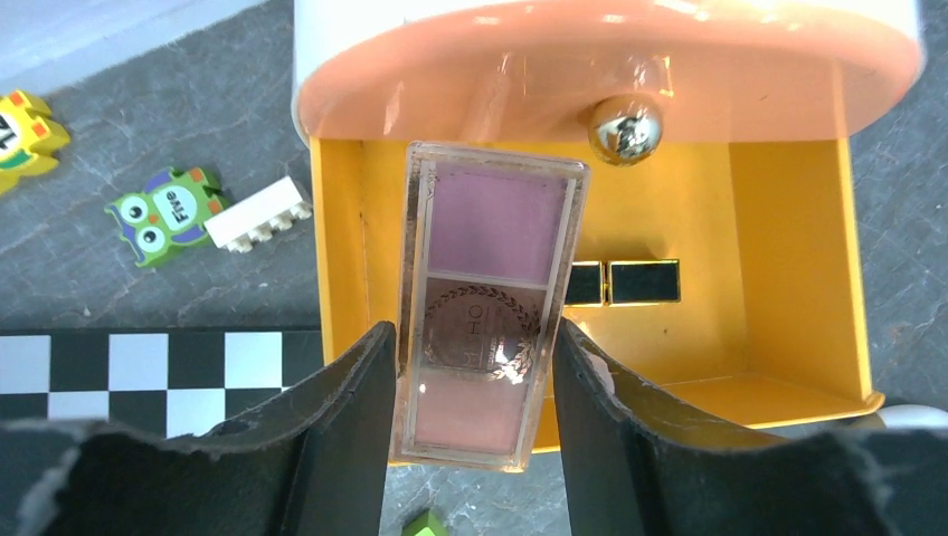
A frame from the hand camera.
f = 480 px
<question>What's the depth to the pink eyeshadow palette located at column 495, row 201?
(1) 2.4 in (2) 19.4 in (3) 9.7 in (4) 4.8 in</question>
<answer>(4) 4.8 in</answer>
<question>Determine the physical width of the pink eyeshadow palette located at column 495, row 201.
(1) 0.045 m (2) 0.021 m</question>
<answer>(1) 0.045 m</answer>
